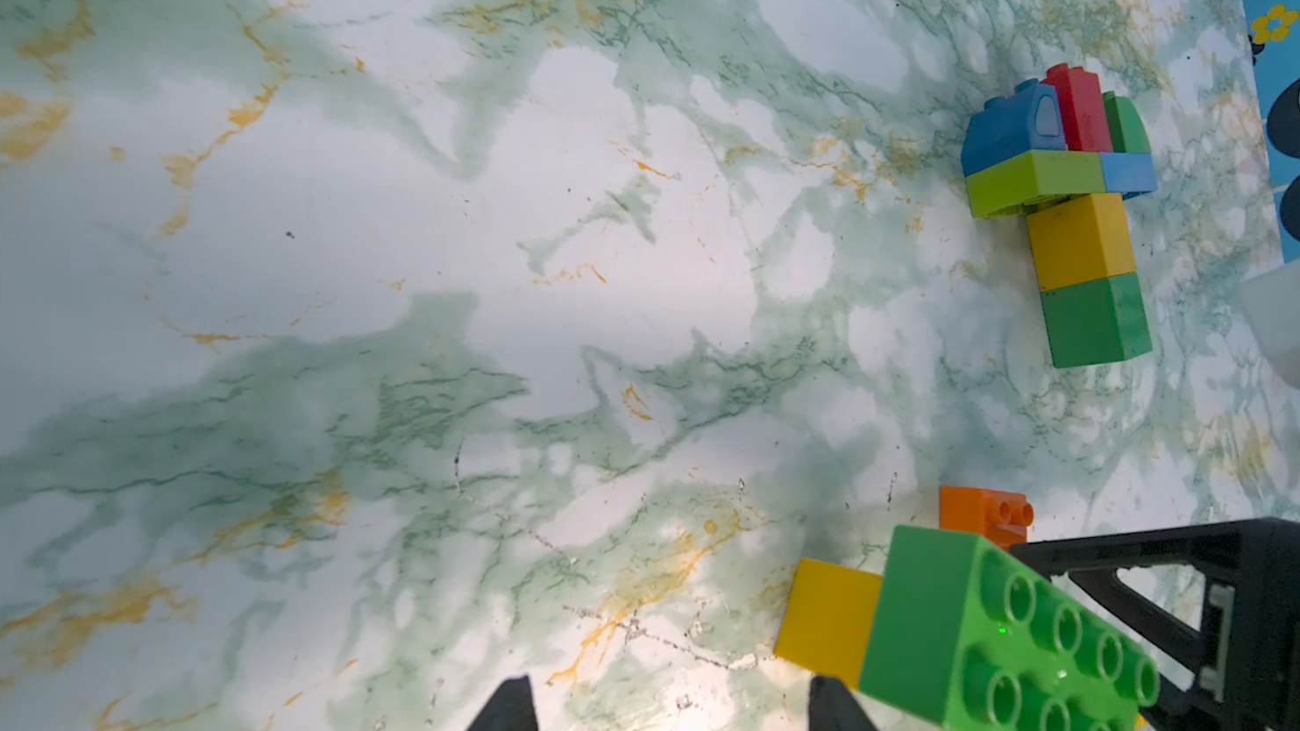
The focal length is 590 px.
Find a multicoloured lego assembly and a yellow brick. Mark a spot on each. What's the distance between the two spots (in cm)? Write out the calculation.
Multicoloured lego assembly: at (1055, 155), depth ≈ 26.5 cm
Yellow brick: at (1079, 231), depth ≈ 28.7 cm
Difference across the image ≈ 3.8 cm
Depth difference = 28.7 - 26.5 = 2.2 cm
Total distance = sqrt(difference across the image^2 + depth difference^2) = sqrt(3.8^2 + 2.2^2) = 4.4 cm
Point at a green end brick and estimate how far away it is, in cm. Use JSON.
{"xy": [991, 656], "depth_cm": 10.6}
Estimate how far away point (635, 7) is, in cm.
19.7
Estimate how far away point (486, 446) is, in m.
0.158
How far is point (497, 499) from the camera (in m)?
0.158
